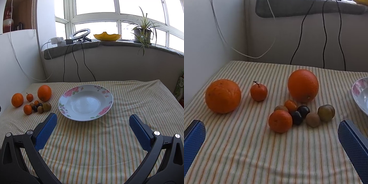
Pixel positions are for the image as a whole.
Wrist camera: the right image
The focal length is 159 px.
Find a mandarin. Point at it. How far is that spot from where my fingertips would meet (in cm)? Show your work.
Where the fingertips would meet: at (271, 116), depth ≈ 13.1 cm
Mandarin: at (280, 120), depth ≈ 24.9 cm
Forward = object depth − fingertip depth = 24.9 − 13.1 = 11.8 cm
Right of the fingertips ≈ 1.4 cm
Down from the fingertips ≈ 3.9 cm
Total distance = √(forward² + right² + down²) = √(11.8² + 1.4² + 3.9²) = 12.5 cm
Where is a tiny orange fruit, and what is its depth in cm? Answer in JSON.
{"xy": [290, 105], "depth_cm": 30.0}
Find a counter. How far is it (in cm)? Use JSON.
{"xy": [274, 174], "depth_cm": 18.7}
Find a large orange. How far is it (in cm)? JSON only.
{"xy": [222, 96], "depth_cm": 28.1}
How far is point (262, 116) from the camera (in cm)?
29.4
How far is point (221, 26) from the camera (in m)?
0.444
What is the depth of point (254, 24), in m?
0.610
